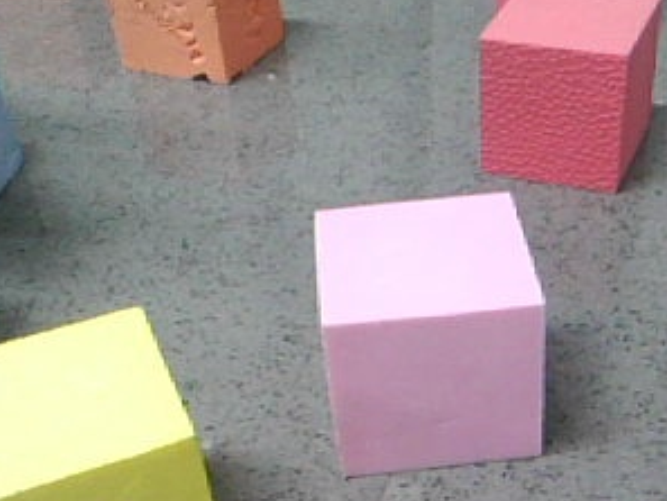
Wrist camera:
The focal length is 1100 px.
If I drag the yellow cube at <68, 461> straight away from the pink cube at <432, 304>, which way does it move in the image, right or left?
left
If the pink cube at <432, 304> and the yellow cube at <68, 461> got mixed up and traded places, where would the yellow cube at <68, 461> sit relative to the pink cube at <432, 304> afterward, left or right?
right
